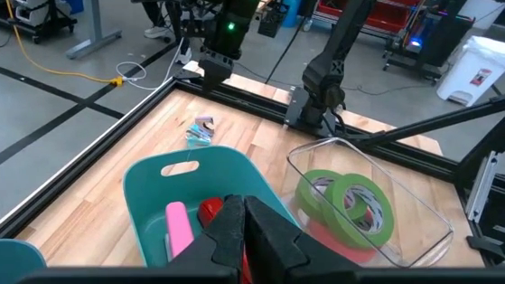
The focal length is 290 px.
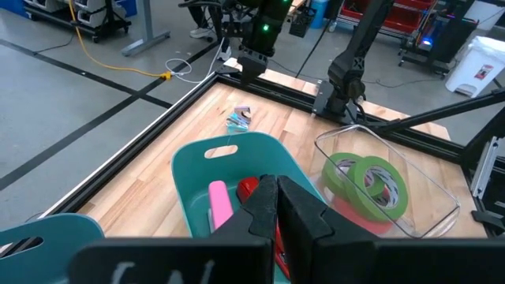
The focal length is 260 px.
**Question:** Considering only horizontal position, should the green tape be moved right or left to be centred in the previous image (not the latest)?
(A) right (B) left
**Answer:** (B)

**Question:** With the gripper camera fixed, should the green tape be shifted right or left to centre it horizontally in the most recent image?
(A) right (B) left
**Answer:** (B)

